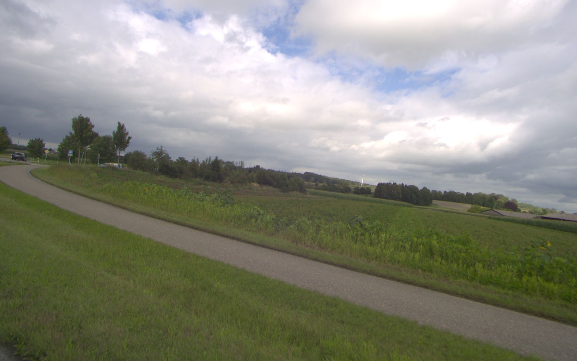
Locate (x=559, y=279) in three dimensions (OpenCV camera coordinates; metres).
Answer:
(5.85, 2.06, 6.71)

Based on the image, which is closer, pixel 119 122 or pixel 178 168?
pixel 119 122

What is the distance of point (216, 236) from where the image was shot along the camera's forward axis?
31.1 ft

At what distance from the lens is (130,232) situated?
7.76 meters

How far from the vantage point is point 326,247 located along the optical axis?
944cm

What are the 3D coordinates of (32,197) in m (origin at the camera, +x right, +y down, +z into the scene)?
(-9.38, 0.61, 11.56)

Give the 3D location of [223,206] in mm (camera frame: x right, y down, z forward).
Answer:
(-2995, 1142, 14505)

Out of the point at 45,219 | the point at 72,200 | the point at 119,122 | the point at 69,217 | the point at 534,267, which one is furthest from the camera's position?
the point at 119,122

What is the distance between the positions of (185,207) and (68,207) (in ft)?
13.9

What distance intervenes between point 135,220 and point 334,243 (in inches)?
257

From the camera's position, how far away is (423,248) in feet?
29.0

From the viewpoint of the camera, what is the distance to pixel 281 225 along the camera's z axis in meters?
12.8

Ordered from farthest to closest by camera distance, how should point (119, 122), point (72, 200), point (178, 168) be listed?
point (178, 168) → point (119, 122) → point (72, 200)

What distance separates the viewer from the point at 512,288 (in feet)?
22.6

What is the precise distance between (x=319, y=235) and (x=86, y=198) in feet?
41.1

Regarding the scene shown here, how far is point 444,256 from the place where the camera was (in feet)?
29.9

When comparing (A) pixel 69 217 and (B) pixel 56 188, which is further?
(B) pixel 56 188

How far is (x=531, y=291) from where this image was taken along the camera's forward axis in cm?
672

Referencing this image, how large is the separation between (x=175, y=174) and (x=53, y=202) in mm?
50936

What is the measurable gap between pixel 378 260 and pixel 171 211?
28.7ft

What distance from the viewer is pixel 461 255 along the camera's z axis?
840cm

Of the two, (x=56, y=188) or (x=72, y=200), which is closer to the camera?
(x=72, y=200)

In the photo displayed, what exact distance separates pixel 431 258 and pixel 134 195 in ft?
46.7
